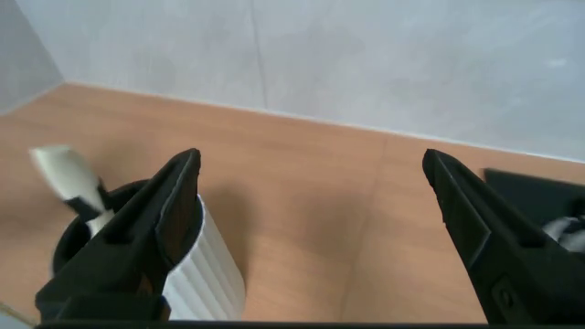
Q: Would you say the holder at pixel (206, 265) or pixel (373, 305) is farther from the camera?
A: pixel (373, 305)
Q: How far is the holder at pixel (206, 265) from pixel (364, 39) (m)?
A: 0.476
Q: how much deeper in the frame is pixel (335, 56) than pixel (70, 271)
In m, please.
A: 0.532
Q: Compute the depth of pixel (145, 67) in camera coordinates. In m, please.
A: 0.811
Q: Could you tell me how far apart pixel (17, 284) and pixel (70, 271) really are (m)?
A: 0.567
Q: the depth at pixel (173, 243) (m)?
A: 0.087
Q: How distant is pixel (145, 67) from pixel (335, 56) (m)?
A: 0.530
